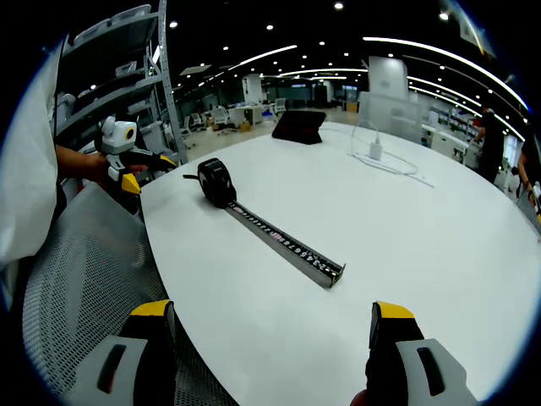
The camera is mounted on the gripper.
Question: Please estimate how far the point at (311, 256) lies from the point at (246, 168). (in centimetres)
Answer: Approx. 31.9 centimetres

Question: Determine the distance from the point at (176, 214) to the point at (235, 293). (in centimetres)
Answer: Approx. 22.5 centimetres

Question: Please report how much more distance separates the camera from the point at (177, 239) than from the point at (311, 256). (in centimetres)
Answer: Approx. 5.9 centimetres

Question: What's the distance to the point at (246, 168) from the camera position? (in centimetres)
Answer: Approx. 45.3 centimetres

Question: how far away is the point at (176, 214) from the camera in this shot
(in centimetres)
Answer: Approx. 32.6 centimetres

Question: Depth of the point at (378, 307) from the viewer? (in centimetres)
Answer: Approx. 8.9 centimetres

